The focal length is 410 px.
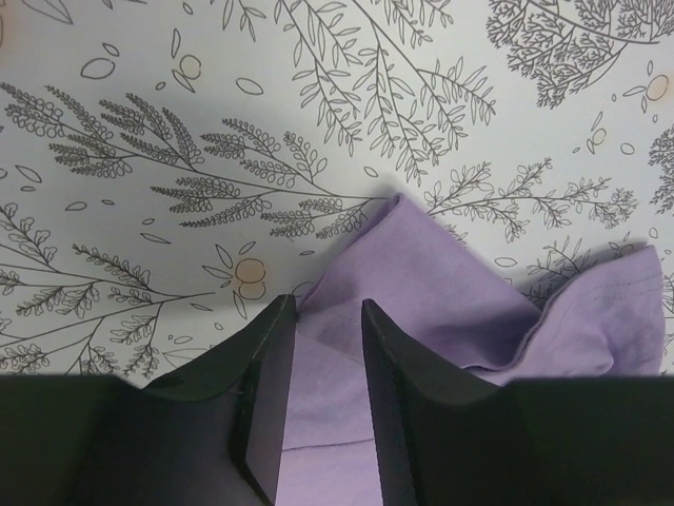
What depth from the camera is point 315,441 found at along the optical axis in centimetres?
18.6

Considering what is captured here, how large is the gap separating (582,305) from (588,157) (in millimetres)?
69

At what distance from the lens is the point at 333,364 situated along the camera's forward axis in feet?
0.56

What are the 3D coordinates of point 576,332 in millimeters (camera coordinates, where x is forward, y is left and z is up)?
(191, -116, -35)

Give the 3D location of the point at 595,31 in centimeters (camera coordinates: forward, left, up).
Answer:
(13.4, -8.8, 7.4)

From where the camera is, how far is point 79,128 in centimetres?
11.3

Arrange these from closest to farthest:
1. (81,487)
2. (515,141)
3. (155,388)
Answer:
1. (81,487)
2. (155,388)
3. (515,141)

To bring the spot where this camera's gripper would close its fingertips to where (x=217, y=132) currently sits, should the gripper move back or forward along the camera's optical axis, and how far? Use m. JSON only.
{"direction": "back", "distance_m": 0.028}

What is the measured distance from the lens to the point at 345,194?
14.1 centimetres

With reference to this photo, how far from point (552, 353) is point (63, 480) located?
0.20 metres

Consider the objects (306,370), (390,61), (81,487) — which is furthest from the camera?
(306,370)

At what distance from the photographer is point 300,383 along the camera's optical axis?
0.556ft

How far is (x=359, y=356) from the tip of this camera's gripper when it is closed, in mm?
34

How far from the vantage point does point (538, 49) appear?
13.3 cm

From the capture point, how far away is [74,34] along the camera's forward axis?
0.338 feet

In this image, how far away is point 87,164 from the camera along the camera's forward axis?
0.386 feet

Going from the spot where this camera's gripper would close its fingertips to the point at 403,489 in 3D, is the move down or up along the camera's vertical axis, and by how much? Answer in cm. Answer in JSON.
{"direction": "down", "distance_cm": 2.2}

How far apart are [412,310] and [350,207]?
52 mm

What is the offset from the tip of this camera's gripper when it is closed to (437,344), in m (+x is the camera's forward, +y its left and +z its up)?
(0.023, -0.047, -0.018)

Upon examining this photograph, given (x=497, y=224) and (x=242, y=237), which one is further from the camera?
(x=497, y=224)

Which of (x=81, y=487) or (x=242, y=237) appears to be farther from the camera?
(x=242, y=237)

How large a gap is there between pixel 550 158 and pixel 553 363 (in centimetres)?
9.4

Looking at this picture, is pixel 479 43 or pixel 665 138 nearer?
pixel 479 43

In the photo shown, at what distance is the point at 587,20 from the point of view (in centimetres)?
13.2

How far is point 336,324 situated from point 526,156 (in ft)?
0.31

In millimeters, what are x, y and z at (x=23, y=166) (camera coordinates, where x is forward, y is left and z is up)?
(114, 85, 25)

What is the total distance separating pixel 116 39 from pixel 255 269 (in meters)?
0.08
